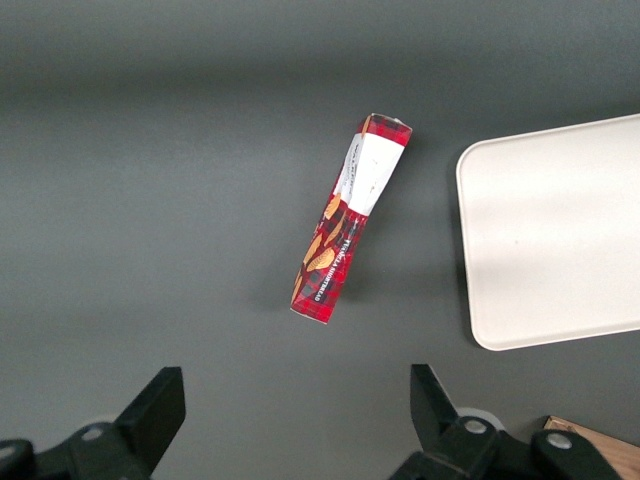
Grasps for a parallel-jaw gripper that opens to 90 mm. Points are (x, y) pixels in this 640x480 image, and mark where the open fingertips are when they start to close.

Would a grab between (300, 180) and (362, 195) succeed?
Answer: No

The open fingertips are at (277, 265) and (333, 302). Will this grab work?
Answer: No

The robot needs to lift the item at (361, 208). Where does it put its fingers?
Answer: [[322, 203], [379, 244]]

